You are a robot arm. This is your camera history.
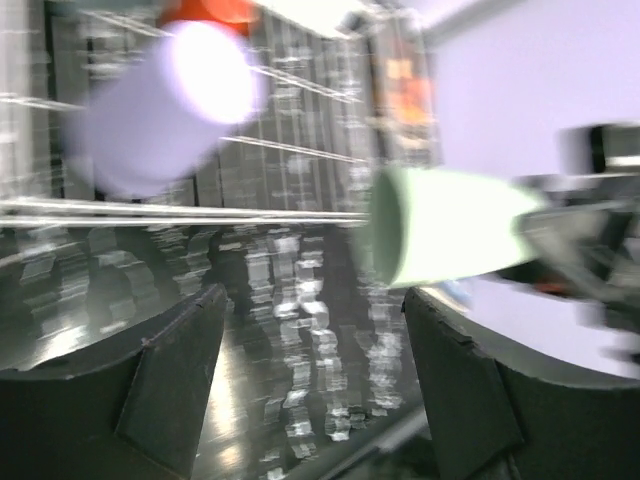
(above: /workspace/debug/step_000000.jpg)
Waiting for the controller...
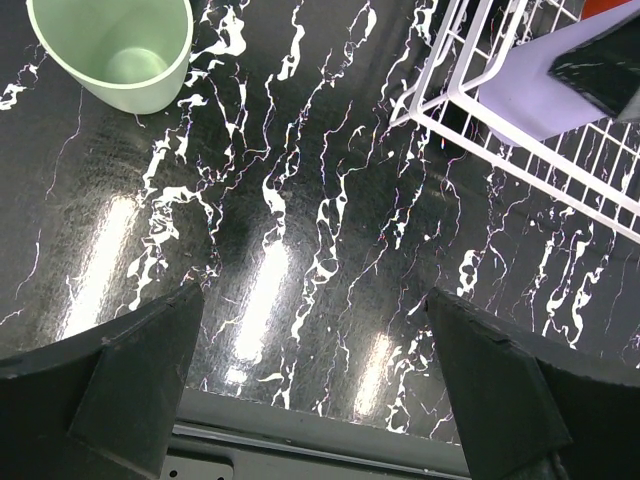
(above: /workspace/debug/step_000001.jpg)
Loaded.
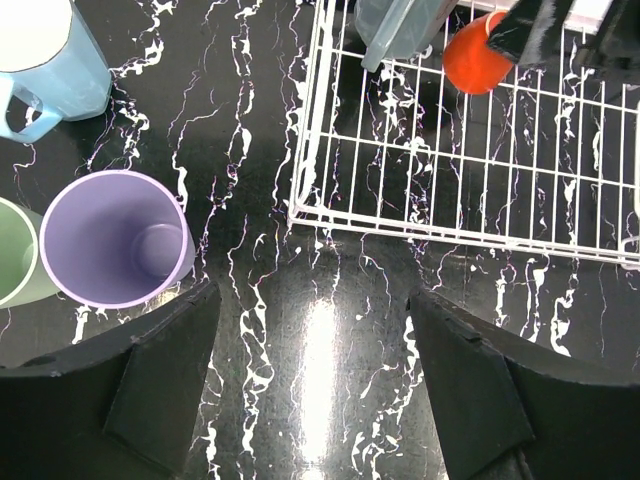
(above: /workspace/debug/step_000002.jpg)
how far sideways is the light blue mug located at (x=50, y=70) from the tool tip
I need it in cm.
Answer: left: 18.7
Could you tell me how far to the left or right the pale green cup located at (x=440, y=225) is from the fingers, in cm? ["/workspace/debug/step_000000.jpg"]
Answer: right: 6.7
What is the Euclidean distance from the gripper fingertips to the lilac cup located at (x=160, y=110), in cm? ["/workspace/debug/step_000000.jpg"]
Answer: 14.2
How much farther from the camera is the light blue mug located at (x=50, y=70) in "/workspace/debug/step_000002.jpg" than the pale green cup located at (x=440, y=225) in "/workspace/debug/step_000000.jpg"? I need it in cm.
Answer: 5.2
